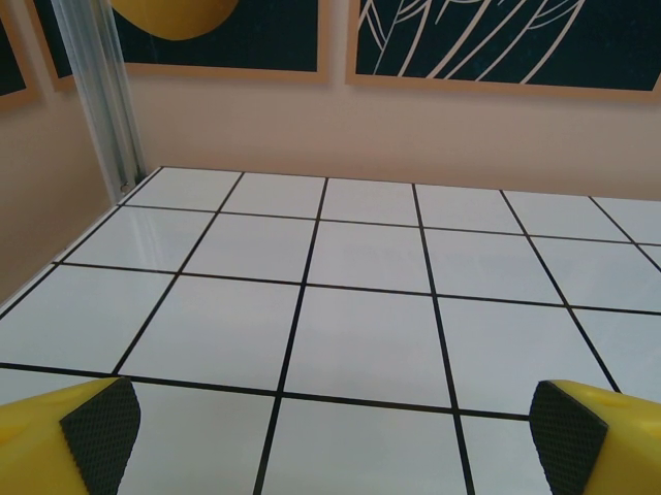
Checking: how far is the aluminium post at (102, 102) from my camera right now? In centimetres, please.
43.9 cm
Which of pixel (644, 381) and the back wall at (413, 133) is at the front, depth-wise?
pixel (644, 381)
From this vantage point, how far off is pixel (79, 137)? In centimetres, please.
42.3 cm
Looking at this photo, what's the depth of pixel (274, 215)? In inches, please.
16.0 in
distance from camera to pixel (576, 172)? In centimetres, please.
46.7 cm
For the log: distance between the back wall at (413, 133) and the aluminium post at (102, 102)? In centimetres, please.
34.3 cm
